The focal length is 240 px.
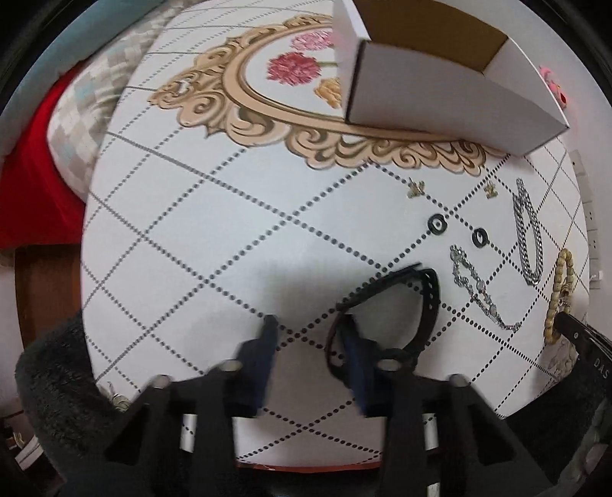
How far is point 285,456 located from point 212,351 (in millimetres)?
93

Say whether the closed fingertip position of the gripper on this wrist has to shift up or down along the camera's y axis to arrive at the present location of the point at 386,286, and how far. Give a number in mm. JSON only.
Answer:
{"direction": "up", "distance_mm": 20}

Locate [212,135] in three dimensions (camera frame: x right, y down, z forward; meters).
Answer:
(-0.066, -0.087, 0.138)

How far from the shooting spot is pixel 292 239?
13.3 centimetres

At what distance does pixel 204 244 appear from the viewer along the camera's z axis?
133 millimetres

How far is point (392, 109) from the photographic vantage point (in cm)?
12.0

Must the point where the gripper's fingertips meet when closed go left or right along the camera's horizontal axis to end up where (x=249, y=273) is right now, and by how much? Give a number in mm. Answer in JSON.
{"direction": "left", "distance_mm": 33}

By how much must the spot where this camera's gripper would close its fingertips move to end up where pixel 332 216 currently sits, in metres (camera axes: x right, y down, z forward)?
(0.015, -0.060, 0.003)

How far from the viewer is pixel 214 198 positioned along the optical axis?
135 millimetres

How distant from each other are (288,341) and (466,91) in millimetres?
184

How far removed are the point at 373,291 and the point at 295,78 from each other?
0.163 metres

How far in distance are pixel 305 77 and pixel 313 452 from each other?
0.902ft

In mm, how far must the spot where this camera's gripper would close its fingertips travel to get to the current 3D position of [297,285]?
21

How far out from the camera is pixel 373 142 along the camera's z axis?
136 millimetres

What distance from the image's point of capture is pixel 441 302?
0.422 ft

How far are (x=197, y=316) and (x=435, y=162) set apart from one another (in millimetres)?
186

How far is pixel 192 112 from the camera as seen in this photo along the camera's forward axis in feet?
0.460

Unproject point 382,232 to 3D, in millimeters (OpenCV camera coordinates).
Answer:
(44, -16, 132)

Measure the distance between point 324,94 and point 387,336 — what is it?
0.169 meters

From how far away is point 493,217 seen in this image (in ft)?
0.431

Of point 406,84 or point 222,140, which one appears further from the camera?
point 222,140

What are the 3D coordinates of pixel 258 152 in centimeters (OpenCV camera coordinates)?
(-3.1, -6.8, 13.7)

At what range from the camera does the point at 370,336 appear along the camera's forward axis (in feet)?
0.422

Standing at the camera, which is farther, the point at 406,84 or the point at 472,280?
the point at 472,280
